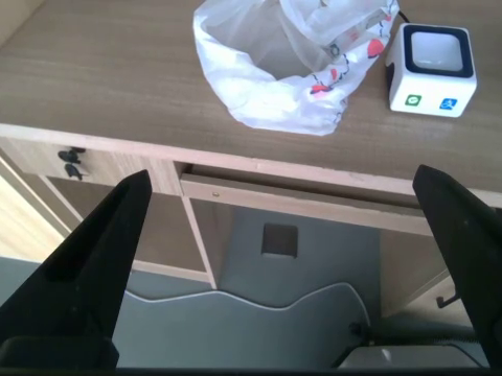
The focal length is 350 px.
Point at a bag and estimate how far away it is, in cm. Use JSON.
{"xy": [289, 51], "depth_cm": 53.7}
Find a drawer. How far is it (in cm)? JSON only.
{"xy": [104, 166], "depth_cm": 53.7}
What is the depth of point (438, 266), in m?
0.700
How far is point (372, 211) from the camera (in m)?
0.511
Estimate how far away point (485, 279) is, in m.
0.091
